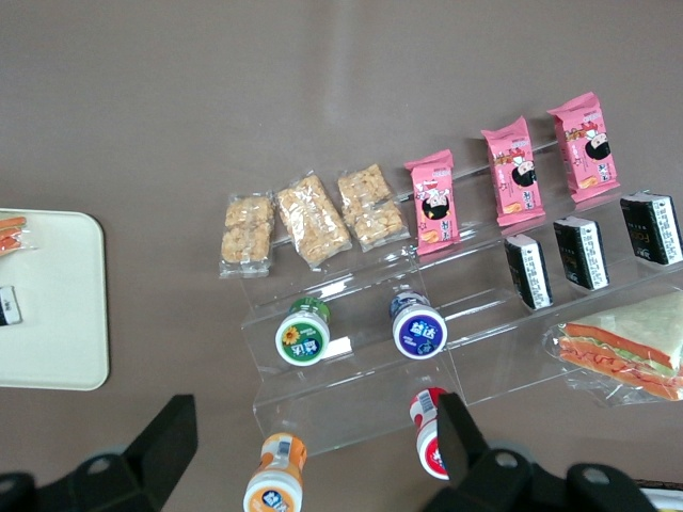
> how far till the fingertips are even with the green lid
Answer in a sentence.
Depth-wise, along the approach, the green lid lies in front of the fingers by 26.6 cm.
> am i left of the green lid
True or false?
false
